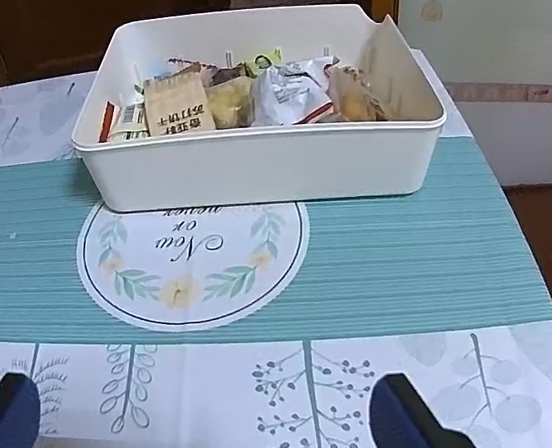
The Euclidean distance from the point at column 143, row 154 to the white plastic bin at column 269, row 166 measures one hundred four millimetres.
Straight-line distance, the point at column 458, row 26 to the point at column 171, row 41: seven hundred fifty-seven millimetres.
Of the point at column 454, row 67 and the white plastic bin at column 269, row 166, the lower depth value goes to the white plastic bin at column 269, row 166.
From where the picture was taken, the point at column 517, row 186 is about one thousand four hundred twenty millimetres away.
